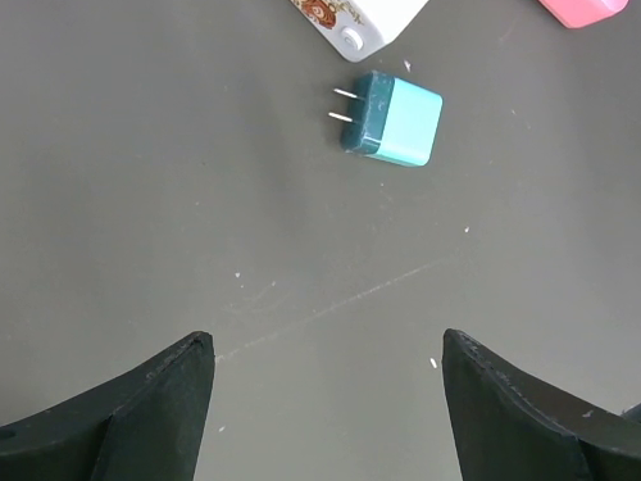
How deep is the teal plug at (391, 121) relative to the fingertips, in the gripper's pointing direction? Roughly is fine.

About 15 cm.

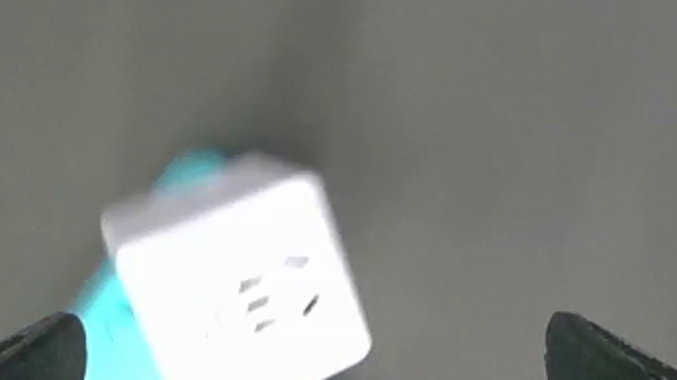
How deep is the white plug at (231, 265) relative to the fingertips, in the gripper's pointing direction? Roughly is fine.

About 4 cm.

